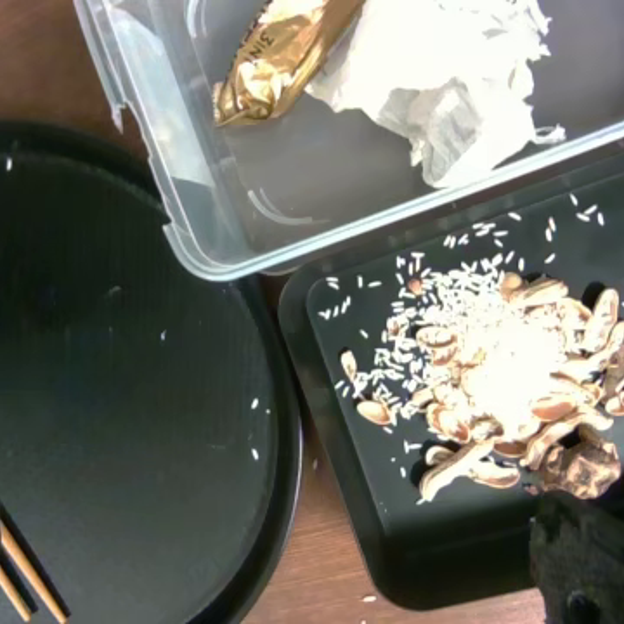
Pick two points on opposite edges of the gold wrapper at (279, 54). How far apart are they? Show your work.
Real size ≈ 3.8 cm
Edge pixels: (248, 33), (311, 76)
Apparent size = √((311 - 248)² + (76 - 33)²) = 76 px
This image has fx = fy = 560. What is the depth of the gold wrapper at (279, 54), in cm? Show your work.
Distance = focal length · real size / apparent size = 560 · 3.8 / 76 = 28.0 cm
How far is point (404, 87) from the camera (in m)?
0.267
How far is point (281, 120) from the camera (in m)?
0.309
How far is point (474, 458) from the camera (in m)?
0.301
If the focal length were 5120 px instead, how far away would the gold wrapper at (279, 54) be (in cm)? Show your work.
Distance = focal length · real size / apparent size = 5120 · 3.8 / 76 = 256.0 cm
